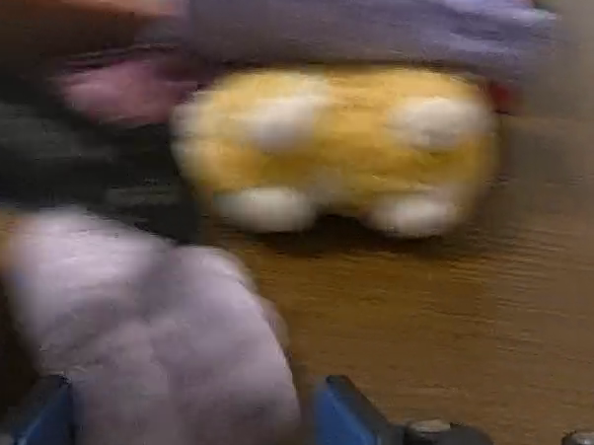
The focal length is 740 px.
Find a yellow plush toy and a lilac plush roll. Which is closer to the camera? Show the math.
Yellow plush toy: at (341, 139), depth ≈ 23.5 cm
Lilac plush roll: at (159, 346), depth ≈ 14.8 cm
Comparison: 14.8 < 23.5
Closer to the camera: lilac plush roll
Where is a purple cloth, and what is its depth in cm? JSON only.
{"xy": [356, 6], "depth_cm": 23.1}
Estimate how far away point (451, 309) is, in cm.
22.5
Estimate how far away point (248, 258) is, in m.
0.25
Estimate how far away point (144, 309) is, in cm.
15.1
